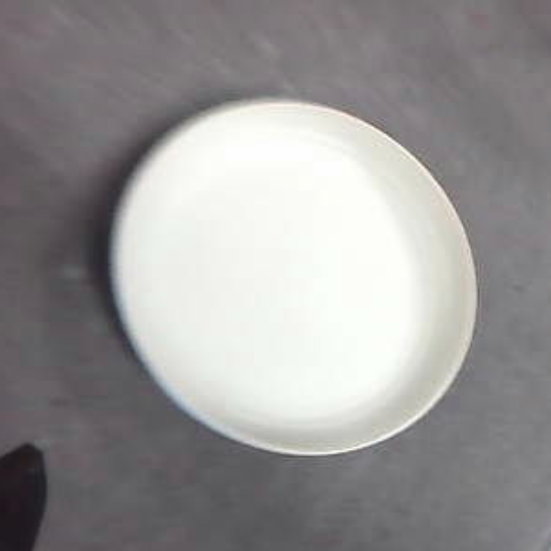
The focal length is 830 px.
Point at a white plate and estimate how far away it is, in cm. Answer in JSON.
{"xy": [291, 255], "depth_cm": 48.2}
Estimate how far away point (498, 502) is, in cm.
49.3
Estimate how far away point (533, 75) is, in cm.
58.9
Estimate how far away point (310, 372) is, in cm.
46.6
